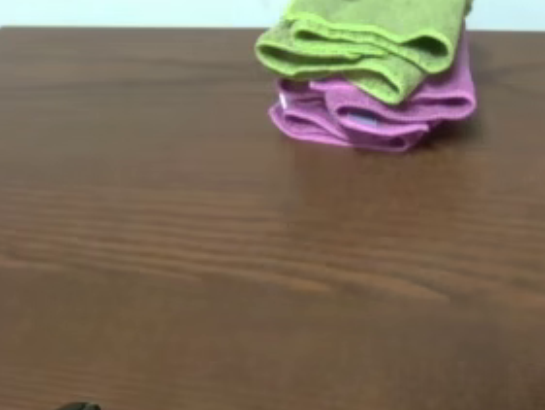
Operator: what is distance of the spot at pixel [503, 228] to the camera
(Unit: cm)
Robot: 34.9 cm
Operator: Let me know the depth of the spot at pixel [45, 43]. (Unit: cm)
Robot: 68.9 cm
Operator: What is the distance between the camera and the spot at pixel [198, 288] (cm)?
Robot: 35.6 cm
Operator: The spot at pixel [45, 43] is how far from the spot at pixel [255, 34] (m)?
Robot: 0.215 m
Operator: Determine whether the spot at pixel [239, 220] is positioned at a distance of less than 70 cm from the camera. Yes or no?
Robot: yes
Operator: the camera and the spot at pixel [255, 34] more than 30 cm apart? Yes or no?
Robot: yes
